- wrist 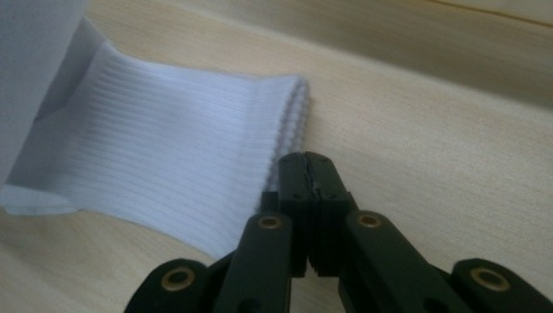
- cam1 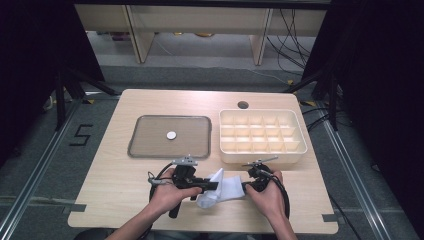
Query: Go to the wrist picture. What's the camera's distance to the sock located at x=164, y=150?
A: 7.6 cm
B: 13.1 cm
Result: B
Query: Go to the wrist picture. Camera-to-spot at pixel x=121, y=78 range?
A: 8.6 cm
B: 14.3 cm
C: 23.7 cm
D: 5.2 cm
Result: B
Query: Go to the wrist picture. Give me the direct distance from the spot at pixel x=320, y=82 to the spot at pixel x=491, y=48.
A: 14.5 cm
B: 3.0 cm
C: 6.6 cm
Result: C
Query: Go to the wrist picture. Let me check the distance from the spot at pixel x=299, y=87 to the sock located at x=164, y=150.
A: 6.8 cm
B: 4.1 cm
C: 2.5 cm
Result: A
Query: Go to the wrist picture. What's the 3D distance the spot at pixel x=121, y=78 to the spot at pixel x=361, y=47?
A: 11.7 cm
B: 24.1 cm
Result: A
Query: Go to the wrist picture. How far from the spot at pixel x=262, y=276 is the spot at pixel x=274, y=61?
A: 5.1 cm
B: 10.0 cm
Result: B
